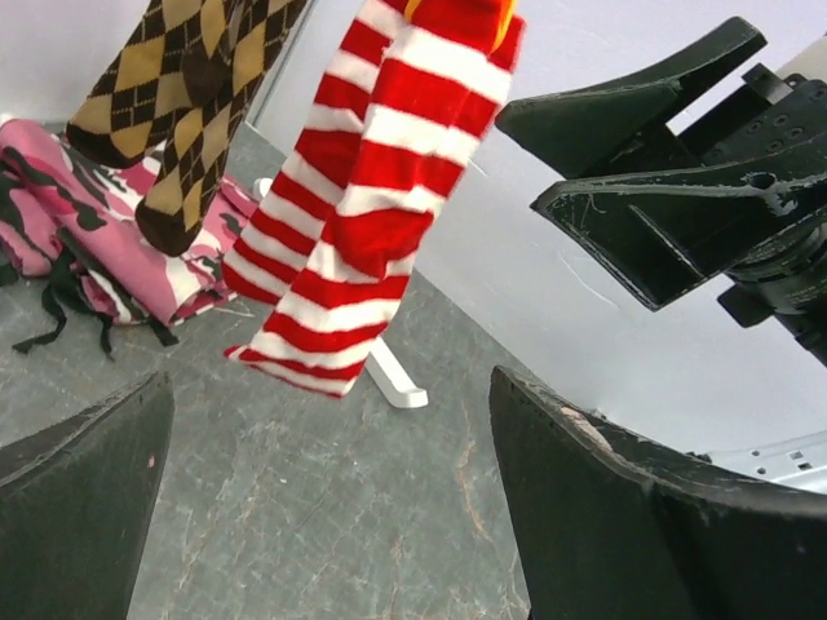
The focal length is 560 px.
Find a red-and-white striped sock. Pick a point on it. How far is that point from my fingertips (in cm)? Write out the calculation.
Where the fingertips would meet: pixel (329, 381), depth ≈ 14.9 cm
Red-and-white striped sock: pixel (337, 306), depth ≈ 27.0 cm
Ahead = object depth - fingertip depth = 27.0 - 14.9 = 12.1 cm
Right of the fingertips ≈ 0.2 cm
Down from the fingertips ≈ -2.1 cm
Total distance = sqrt(ahead^2 + right^2 + down^2) = sqrt(12.1^2 + 0.2^2 + (-2.1)^2) = 12.3 cm
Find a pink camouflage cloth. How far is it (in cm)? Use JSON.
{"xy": [48, 203], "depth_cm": 47.0}
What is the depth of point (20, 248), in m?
0.444
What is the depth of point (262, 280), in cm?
27.9
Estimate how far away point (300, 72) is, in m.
0.890
